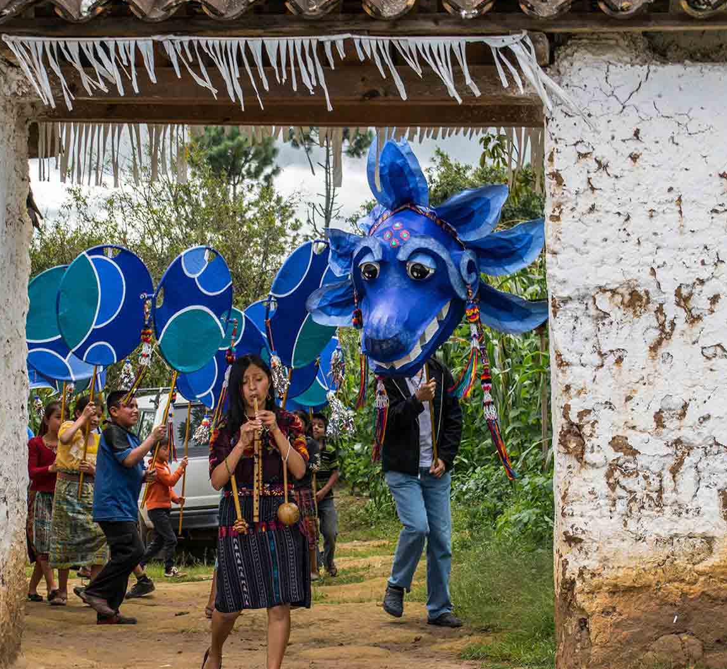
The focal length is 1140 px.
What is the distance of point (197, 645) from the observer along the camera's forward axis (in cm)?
708

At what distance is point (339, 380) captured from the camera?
280 inches

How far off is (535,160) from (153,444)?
2.83 meters

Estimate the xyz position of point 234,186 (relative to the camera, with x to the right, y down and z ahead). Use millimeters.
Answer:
(-2330, -2685, 20652)

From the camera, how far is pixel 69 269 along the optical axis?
6.30 m

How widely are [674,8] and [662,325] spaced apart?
4.23ft

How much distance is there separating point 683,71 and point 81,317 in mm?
3432

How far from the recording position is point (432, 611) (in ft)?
23.9

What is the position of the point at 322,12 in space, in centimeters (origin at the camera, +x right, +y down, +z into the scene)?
(-16, -128, 453)

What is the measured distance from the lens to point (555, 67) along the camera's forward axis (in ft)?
16.0

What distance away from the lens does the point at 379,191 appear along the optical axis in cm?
594

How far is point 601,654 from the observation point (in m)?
4.73

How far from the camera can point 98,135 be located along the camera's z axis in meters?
5.95

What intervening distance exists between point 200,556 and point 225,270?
19.1 ft

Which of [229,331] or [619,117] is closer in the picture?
[619,117]

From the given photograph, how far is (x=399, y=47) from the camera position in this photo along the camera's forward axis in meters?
4.74

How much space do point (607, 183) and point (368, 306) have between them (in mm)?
1406

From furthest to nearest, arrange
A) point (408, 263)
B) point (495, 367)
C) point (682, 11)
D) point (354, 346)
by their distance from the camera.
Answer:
point (354, 346)
point (495, 367)
point (408, 263)
point (682, 11)

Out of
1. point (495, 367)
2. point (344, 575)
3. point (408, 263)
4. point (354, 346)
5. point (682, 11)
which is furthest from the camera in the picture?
point (354, 346)

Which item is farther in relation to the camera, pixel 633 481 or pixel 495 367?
pixel 495 367

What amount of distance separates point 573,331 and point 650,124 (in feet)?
3.08

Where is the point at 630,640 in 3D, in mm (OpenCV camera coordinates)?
(1091, 1251, 4723)

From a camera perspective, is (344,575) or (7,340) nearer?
(7,340)
